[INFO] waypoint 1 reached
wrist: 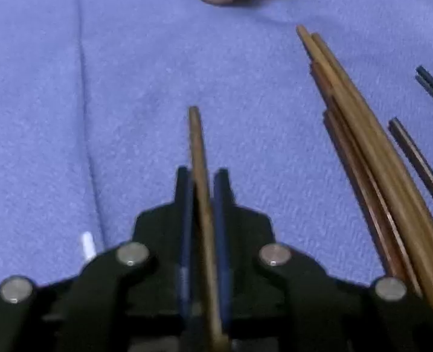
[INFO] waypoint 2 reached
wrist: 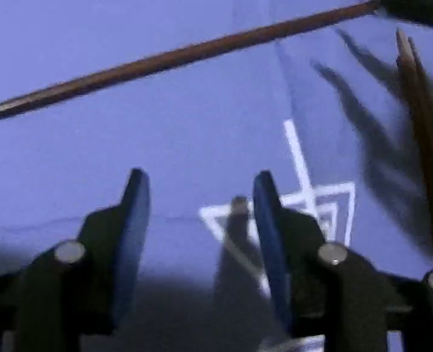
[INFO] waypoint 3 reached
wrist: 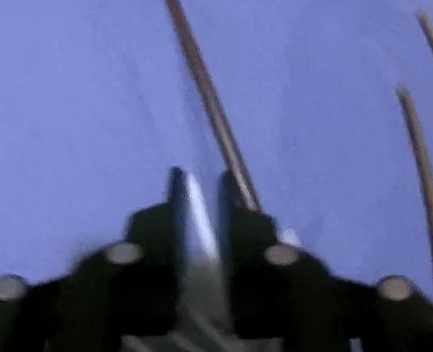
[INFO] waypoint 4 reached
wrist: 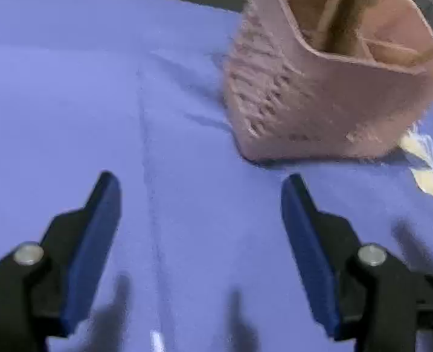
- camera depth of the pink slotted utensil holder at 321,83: 8.3 inches
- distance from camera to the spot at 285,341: 8.0 inches
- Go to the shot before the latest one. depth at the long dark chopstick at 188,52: 6.0 inches
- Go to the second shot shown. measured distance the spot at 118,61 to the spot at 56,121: 1.4 inches
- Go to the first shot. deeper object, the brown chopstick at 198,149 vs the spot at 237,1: The spot at 237,1
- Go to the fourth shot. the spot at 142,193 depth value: 8.9 inches
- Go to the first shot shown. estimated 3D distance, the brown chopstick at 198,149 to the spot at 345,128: 2.4 inches
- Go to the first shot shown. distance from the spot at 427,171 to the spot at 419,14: 4.8 inches
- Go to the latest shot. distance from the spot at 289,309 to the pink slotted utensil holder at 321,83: 5.4 inches
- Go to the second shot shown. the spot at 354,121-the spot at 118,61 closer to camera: The spot at 118,61
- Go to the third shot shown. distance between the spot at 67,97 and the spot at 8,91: 1.0 inches
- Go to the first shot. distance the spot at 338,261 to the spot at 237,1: 5.7 inches
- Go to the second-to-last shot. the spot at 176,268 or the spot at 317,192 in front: The spot at 176,268
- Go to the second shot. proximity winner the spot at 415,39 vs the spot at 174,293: The spot at 174,293
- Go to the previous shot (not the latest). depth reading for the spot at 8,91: 5.2 inches
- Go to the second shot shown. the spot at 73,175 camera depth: 4.7 inches
